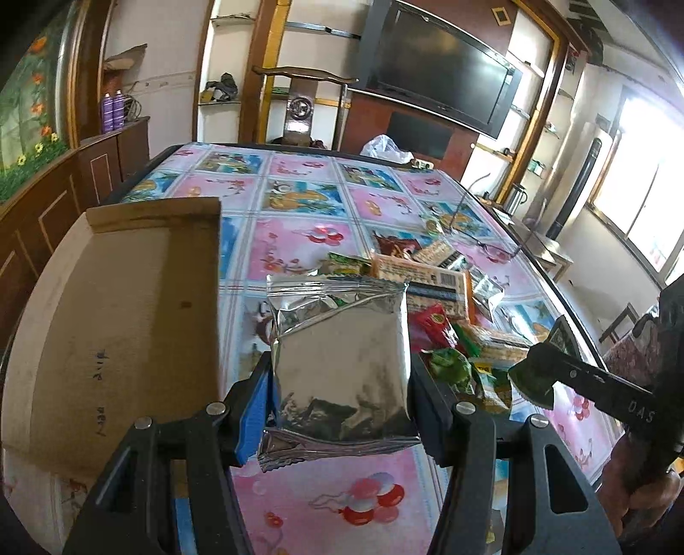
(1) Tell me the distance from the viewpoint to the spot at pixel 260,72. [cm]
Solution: 78 cm.
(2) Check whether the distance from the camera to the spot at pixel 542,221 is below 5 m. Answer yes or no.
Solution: Yes.
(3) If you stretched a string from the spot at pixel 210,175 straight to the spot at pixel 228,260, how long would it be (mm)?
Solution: 260 mm.
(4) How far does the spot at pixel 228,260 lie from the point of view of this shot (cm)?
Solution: 27 cm.
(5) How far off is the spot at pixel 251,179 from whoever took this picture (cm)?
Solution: 43 cm.
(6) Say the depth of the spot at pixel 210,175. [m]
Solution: 0.42 m.
